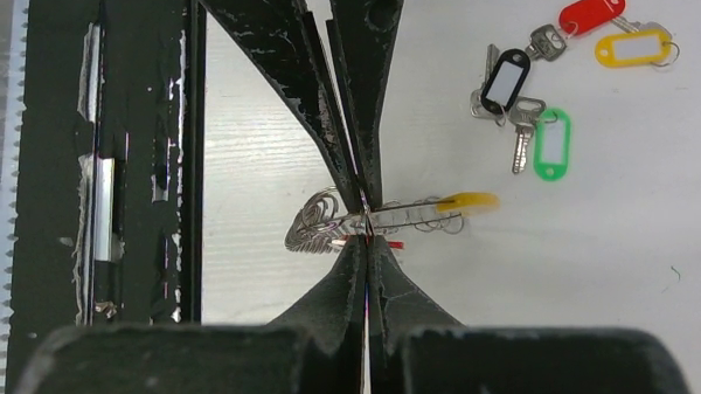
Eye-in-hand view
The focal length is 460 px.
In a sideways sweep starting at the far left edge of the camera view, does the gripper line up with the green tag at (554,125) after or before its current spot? After
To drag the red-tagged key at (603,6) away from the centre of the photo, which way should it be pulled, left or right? Right
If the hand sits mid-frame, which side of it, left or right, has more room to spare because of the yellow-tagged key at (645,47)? Left
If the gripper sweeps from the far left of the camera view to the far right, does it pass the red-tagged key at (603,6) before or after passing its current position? After
